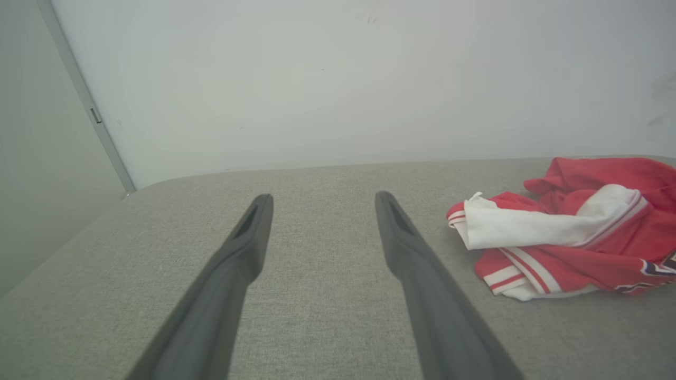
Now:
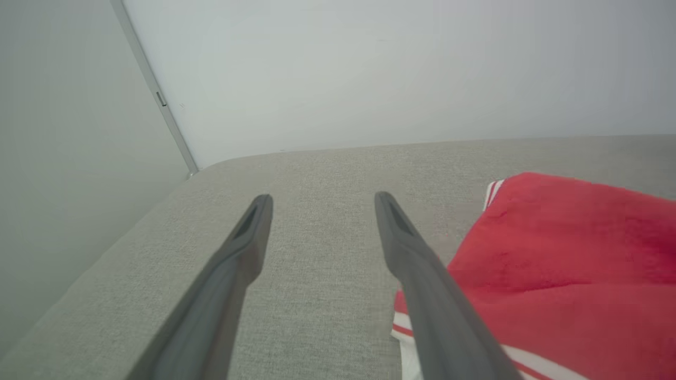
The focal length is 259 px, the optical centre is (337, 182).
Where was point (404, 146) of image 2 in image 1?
[341, 168]
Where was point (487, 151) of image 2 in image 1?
[412, 173]
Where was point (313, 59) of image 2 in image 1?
[258, 83]
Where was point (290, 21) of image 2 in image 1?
[235, 46]
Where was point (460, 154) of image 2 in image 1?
[388, 176]
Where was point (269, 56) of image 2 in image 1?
[213, 77]
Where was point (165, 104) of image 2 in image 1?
[99, 121]
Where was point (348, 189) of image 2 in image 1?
[283, 210]
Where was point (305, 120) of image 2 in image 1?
[251, 141]
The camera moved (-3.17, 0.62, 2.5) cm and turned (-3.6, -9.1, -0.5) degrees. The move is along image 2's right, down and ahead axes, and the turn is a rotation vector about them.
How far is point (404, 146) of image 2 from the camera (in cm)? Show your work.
Match in image 1: (341, 168)
Lens distortion: small
Corrected for the turn = (341, 168) rotated by (3.6, 9.1, 0.5) degrees = (383, 151)
Shift in x = 383 - 404 = -21 px
Pixels from centre = 383 - 337 = 46 px
Depth = (focal length * move right - pixels from centre * move ahead) / shift = (259 * (-3.17) - 46 * 2.5) / (-21) = (-821.03 - 115) / (-21) = -936.03 / (-21) = 44.6 cm
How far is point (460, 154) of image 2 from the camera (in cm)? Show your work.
Match in image 1: (388, 176)
Lens distortion: small
Corrected for the turn = (388, 176) rotated by (3.6, 9.1, 0.5) degrees = (433, 160)
Shift in x = 433 - 460 = -27 px
Pixels from centre = 433 - 337 = 96 px
Depth = (focal length * move right - pixels from centre * move ahead) / shift = (259 * (-3.17) - 96 * 2.5) / (-27) = (-821.03 - 240) / (-27) = -1061.03 / (-27) = 39.3 cm
